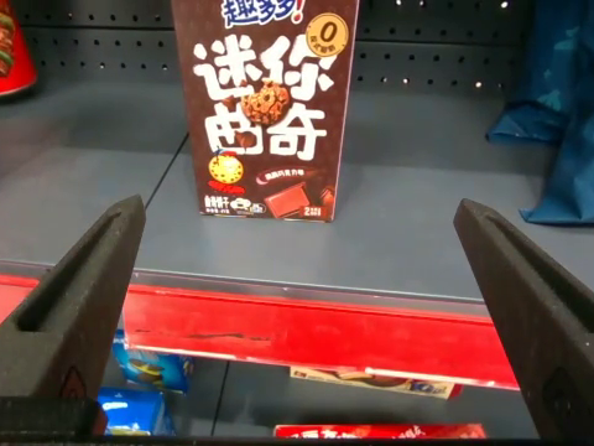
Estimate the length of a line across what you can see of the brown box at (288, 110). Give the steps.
True span ≈ 9.4 cm
Opposite edges: (188, 110), (345, 110)
Apparent span = 345 - 188 = 157 px
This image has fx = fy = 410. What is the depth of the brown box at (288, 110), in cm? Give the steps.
Depth = focal length · true span / apparent span = 410 · 9.4 / 157 = 24.5 cm
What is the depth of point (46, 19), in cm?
45.8
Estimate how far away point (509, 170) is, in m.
0.33
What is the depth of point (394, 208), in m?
0.29
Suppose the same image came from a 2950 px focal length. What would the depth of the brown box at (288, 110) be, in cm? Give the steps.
Depth = focal length · true span / apparent span = 2950 · 9.4 / 157 = 176.6 cm
